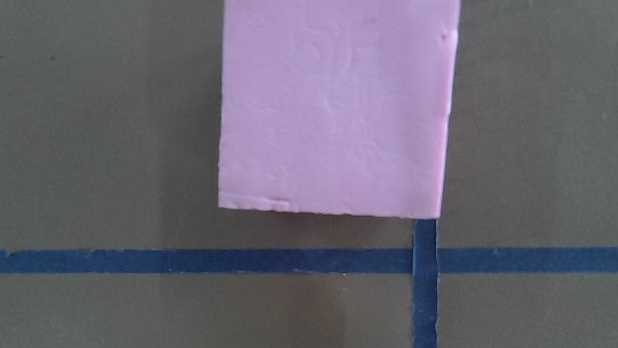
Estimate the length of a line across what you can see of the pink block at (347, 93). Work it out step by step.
Real size ≈ 5.9 cm
Edges: (223, 89), (450, 97)
Size in the image = √((450 − 223)² + (97 − 89)²) = 227 px
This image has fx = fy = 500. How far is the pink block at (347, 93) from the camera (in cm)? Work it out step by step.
Distance = focal length × real size / size in the image = 500 × 5.9 / 227 = 13.0 cm
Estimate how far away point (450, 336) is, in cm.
19.4
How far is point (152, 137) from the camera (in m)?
0.195
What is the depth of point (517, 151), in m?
0.186
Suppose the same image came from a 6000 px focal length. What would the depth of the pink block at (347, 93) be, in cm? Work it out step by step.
Distance = focal length × real size / size in the image = 6000 × 5.9 / 227 = 155.9 cm
